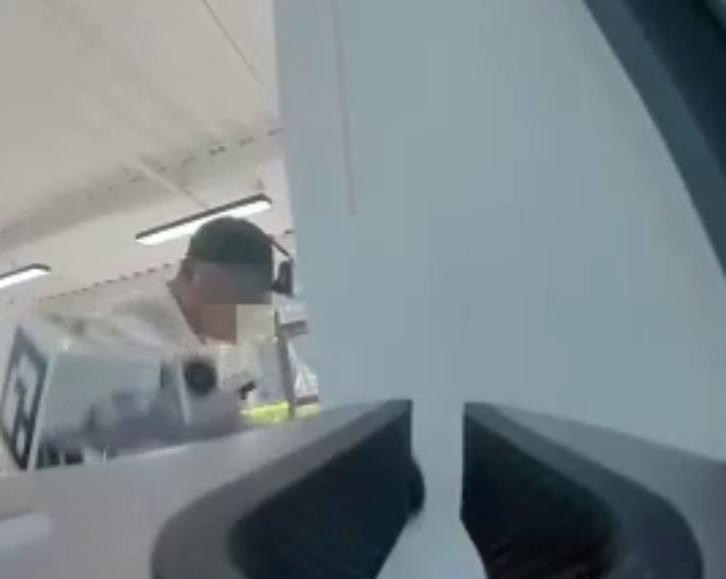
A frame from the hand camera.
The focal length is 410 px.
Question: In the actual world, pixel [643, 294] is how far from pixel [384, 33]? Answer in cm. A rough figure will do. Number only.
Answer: 24

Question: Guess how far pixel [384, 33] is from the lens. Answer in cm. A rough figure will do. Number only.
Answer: 25

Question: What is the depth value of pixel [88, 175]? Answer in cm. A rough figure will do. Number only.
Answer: 299

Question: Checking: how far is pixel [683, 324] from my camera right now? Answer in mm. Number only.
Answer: 178

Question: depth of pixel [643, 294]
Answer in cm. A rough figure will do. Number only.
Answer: 19

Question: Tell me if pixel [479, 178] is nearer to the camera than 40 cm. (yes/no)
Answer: yes

